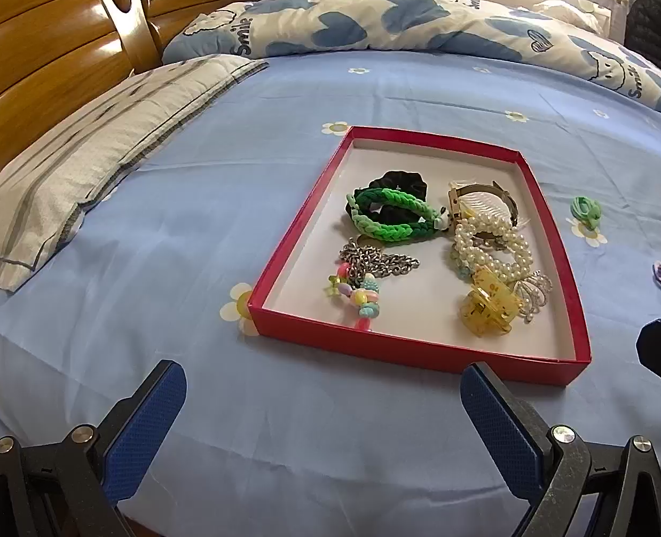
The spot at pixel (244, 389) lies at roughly 17.8 cm from the camera.
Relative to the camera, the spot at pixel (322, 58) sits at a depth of 71.3 cm.
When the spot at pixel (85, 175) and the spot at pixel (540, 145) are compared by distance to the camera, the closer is the spot at pixel (85, 175).
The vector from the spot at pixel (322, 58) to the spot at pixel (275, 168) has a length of 55.1 cm.
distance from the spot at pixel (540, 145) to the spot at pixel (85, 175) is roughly 63.6 cm
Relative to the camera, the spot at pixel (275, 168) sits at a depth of 35.6 cm.
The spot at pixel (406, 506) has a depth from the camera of 12.8 cm.
